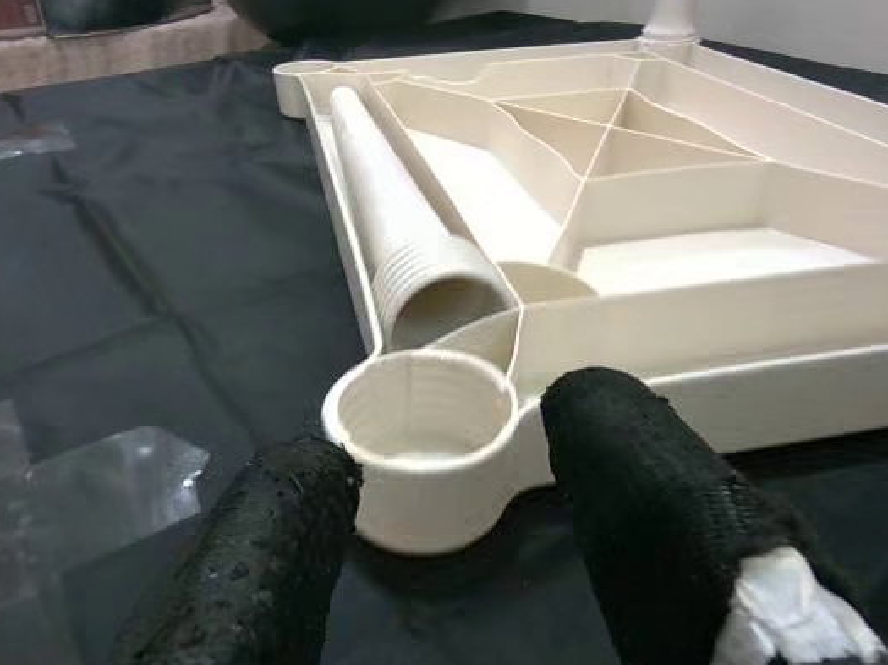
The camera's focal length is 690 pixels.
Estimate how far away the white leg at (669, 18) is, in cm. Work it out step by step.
Physical span ≈ 3.4 cm
Edge pixels: (650, 18), (694, 18)
Span in the image = 694 - 650 = 44 px
Depth = focal length × physical span / span in the image = 690 × 3.4 / 44 = 53.3 cm
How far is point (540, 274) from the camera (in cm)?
23.2
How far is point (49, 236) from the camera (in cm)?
36.9
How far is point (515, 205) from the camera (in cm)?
36.9
